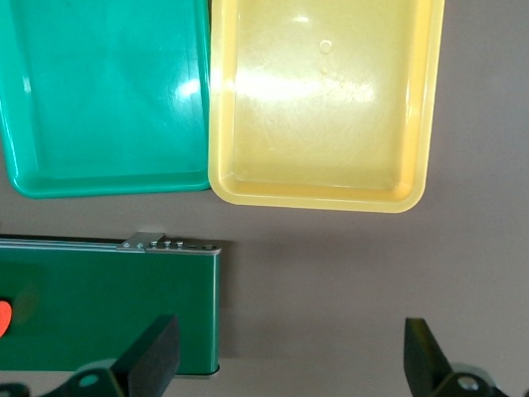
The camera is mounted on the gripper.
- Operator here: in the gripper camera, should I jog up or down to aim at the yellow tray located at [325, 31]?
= up
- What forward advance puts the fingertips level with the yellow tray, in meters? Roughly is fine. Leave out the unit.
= 0.33
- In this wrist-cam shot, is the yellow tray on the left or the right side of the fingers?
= right
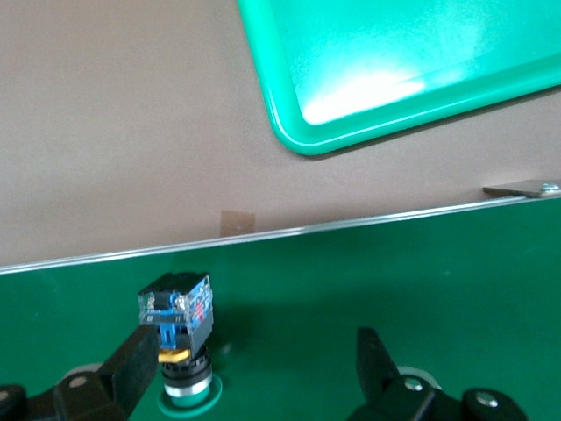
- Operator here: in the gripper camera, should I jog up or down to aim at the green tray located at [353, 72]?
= up
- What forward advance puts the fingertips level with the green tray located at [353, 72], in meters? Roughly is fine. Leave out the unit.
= 0.10
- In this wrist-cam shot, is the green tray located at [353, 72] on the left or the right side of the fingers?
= right
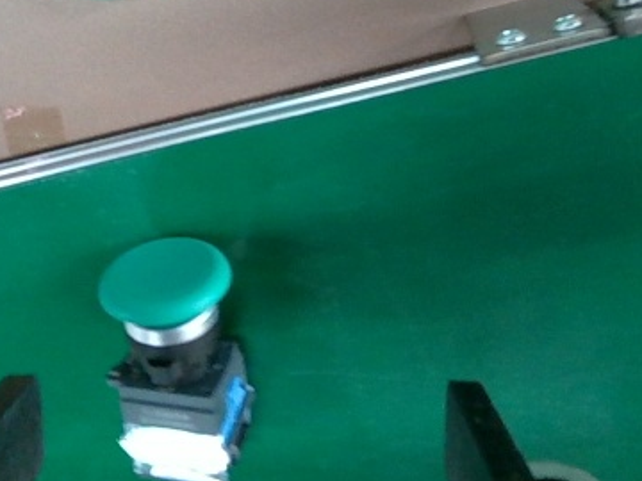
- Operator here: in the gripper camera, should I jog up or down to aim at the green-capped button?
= up
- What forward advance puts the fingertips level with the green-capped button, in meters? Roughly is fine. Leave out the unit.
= 0.04
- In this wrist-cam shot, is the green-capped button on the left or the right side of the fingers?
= left
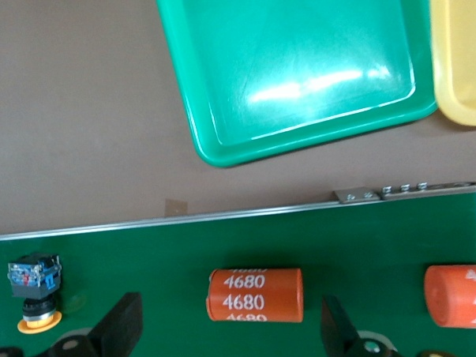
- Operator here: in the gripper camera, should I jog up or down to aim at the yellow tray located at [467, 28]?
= up
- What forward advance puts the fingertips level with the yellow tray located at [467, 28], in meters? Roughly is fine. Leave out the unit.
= 0.14
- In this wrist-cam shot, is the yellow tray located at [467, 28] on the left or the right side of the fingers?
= right
